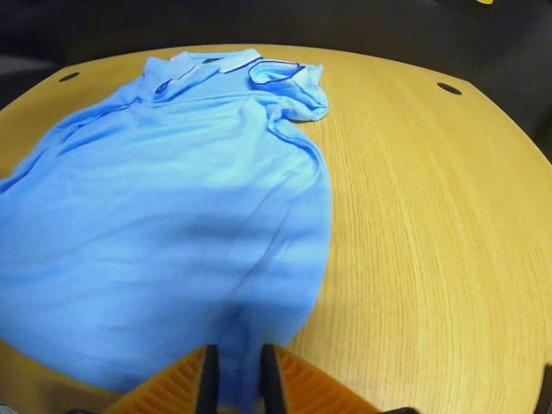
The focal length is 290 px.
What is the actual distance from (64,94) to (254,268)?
536mm

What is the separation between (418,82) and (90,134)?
1.744ft

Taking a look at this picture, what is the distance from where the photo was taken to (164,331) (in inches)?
5.17

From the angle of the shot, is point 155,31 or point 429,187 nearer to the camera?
point 429,187

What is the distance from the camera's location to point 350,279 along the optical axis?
159 mm

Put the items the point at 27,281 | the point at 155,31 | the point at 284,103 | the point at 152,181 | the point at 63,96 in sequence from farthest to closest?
the point at 155,31, the point at 63,96, the point at 284,103, the point at 152,181, the point at 27,281

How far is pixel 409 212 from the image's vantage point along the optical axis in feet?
0.652

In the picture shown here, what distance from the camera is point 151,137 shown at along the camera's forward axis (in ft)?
0.829

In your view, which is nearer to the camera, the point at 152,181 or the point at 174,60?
the point at 152,181

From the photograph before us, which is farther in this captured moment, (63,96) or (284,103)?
(63,96)

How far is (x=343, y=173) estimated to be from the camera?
0.225 m

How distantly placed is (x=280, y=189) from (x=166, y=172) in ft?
0.307

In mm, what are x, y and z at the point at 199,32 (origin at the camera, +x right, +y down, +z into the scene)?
(-154, -458, 517)

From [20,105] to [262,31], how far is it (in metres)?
0.565

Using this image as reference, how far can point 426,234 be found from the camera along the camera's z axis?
0.185 meters

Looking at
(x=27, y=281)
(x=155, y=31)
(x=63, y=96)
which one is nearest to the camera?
(x=27, y=281)

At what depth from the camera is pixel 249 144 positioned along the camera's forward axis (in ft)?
0.801

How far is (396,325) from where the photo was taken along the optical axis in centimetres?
13.8

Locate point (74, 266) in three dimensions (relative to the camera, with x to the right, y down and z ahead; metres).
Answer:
(-0.132, 0.043, 0.150)

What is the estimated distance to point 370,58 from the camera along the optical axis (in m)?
0.519

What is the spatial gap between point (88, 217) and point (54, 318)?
0.296 feet

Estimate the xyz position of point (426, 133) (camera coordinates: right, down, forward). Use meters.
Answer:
(0.179, -0.100, 0.291)

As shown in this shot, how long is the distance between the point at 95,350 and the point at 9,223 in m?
0.163
